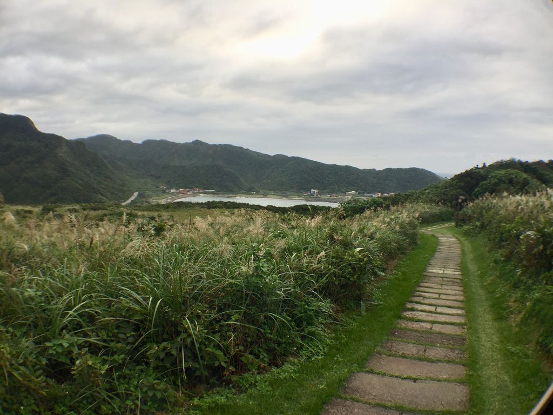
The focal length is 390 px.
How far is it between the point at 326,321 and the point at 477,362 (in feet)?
5.77

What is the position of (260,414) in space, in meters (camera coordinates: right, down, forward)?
(-0.12, 1.62, 3.02)

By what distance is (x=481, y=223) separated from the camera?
15.1 meters

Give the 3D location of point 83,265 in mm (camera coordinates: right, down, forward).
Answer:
(-1898, 566, 3807)

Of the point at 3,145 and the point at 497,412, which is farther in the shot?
the point at 3,145

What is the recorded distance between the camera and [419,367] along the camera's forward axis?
3961mm

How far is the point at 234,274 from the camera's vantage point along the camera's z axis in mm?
4273

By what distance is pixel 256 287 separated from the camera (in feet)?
13.9

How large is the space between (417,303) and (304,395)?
3631 mm

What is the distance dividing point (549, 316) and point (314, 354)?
8.17ft

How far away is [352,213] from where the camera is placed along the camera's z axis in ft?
62.8

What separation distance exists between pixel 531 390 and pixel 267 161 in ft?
214

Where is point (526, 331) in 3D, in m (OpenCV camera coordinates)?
(2.84, 1.41, 4.40)

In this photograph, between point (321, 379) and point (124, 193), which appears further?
point (124, 193)

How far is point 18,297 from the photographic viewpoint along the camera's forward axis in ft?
10.3

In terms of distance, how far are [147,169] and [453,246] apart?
1905 inches

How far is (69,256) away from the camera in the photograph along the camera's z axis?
13.5ft

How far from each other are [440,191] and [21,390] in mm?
28697

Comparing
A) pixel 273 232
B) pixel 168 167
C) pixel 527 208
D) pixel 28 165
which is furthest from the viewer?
pixel 168 167

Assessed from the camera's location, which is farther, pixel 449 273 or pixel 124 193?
pixel 124 193

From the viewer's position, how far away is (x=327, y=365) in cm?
397

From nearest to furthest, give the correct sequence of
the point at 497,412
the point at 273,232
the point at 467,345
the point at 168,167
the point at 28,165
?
the point at 497,412
the point at 467,345
the point at 273,232
the point at 28,165
the point at 168,167

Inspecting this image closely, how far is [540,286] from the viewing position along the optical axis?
16.4 ft
